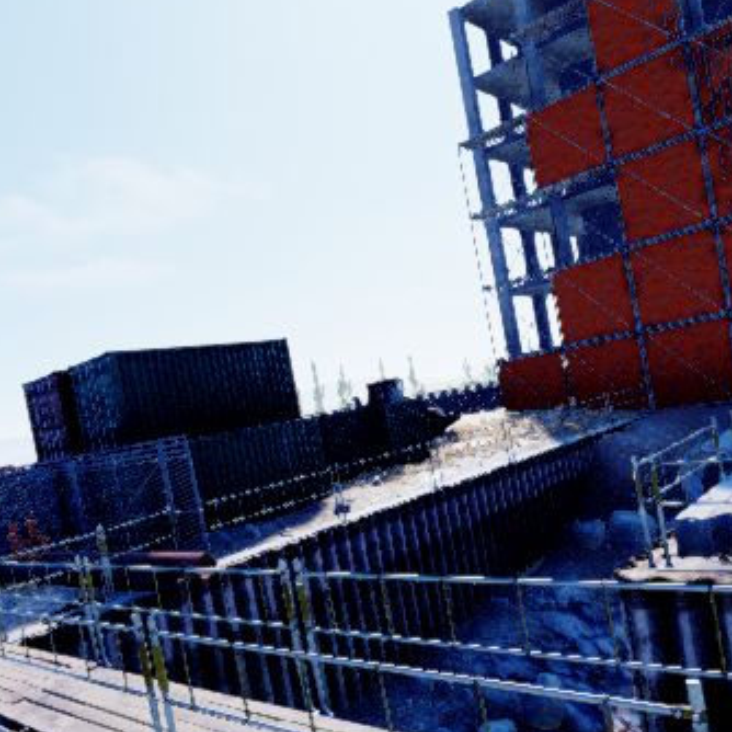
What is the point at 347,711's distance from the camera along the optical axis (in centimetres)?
1509

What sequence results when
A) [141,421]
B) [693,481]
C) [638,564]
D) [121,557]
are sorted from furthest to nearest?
[693,481]
[141,421]
[121,557]
[638,564]

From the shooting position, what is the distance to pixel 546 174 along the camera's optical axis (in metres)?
36.3

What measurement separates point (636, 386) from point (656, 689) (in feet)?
90.7

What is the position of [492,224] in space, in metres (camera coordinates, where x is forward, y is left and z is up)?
(40.77, -7.19, 7.83)

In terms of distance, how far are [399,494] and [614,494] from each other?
954 cm

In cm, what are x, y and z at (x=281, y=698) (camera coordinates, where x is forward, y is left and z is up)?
(1399, 175, -693)

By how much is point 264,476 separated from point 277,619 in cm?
563

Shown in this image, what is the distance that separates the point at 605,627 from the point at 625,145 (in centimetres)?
2356

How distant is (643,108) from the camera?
3310cm

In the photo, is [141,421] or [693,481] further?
[693,481]

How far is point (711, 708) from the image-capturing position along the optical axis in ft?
25.6

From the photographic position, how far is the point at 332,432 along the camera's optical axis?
80.3ft

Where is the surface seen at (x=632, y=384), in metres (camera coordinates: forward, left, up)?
(34.06, -12.95, -1.05)

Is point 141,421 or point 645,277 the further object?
point 645,277

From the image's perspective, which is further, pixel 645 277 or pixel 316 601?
pixel 645 277

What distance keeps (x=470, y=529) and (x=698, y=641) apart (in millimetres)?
12042

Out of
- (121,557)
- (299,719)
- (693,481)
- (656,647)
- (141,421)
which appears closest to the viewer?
(299,719)

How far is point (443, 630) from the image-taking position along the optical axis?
18106 mm

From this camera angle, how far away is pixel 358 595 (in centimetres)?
1602

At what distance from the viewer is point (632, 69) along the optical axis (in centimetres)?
3332

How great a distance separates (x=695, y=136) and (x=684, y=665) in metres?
29.3

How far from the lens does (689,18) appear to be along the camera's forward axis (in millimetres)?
33472
